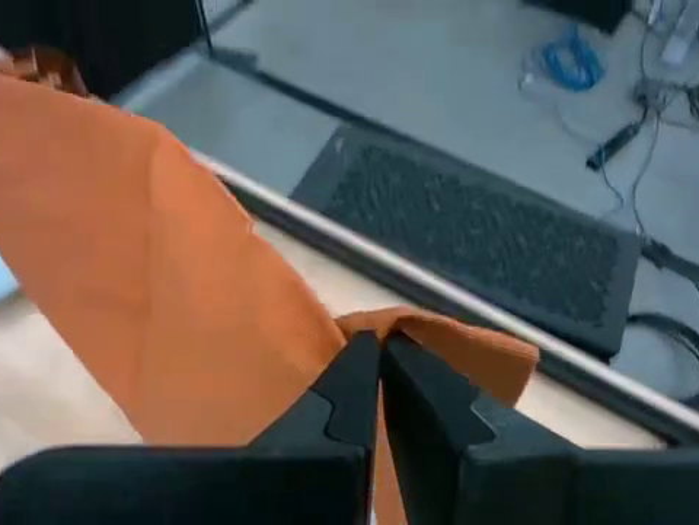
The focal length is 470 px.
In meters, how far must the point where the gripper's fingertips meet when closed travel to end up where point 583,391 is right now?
0.440

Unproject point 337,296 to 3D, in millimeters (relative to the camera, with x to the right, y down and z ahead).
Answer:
(-15, 38, 520)

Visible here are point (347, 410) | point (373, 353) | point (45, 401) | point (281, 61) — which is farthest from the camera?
point (281, 61)

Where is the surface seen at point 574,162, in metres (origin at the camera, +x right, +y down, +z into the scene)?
(0.796, -0.354, 1.703)

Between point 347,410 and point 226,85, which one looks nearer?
point 347,410

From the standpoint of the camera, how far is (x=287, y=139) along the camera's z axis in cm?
173.2

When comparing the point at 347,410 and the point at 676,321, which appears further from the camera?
the point at 676,321

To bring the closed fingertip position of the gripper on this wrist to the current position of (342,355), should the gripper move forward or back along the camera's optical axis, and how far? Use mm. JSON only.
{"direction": "back", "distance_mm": 20}

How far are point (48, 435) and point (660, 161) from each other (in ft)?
6.467

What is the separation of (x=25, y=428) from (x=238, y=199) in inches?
12.76

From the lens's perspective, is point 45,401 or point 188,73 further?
point 188,73

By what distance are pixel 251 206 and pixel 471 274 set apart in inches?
15.81

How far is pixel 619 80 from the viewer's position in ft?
6.351

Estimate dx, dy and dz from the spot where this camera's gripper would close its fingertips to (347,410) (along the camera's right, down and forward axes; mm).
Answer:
(-7, 1, -43)

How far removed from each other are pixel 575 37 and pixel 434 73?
666mm

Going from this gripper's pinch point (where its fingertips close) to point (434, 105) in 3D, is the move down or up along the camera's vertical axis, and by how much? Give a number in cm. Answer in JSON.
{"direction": "up", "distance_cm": 62.6}

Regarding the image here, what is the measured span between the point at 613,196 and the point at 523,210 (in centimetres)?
97.0

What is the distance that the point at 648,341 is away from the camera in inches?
54.33

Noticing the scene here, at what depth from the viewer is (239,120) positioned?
177.8 centimetres

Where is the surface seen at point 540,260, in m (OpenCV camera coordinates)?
(0.323, -0.004, 0.810)

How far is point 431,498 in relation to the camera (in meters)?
0.070

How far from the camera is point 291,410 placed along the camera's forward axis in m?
0.066

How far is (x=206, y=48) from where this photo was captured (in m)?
1.969

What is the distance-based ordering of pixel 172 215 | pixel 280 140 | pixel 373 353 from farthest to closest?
pixel 280 140 > pixel 172 215 > pixel 373 353

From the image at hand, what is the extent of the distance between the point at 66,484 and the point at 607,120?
6.936ft

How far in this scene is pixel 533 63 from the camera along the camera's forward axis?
1983 millimetres

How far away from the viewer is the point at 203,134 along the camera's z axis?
1.730 meters
